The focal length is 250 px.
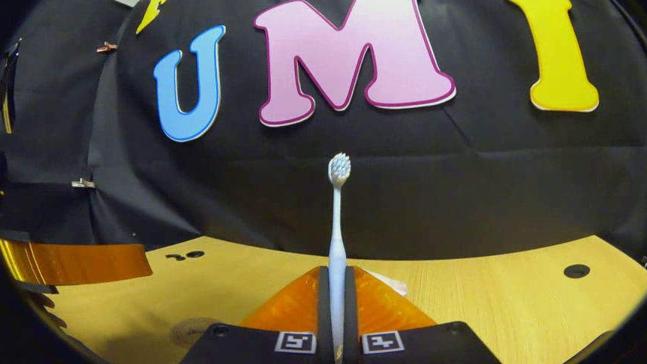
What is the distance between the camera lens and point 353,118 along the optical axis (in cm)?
39.3

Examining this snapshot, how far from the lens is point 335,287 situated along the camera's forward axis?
0.400 ft

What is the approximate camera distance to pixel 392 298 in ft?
0.33

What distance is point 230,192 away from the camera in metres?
0.57

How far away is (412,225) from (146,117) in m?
0.85

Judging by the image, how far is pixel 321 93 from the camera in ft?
1.29

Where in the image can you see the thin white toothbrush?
[338, 236]

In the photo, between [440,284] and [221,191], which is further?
[221,191]

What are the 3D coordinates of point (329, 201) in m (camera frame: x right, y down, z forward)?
(0.011, 0.044, 0.472)

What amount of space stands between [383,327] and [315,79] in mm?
413

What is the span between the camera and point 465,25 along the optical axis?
0.27 metres

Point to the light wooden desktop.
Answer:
(513, 304)

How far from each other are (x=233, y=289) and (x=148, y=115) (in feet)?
2.16

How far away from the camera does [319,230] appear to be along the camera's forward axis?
0.51 metres

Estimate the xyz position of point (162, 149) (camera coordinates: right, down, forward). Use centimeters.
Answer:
(-50.5, -10.1, 63.1)

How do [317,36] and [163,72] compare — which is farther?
[163,72]

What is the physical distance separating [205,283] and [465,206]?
0.53 meters

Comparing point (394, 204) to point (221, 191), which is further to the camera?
point (221, 191)

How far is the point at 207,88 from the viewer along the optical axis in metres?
0.49

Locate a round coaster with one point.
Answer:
[191,331]
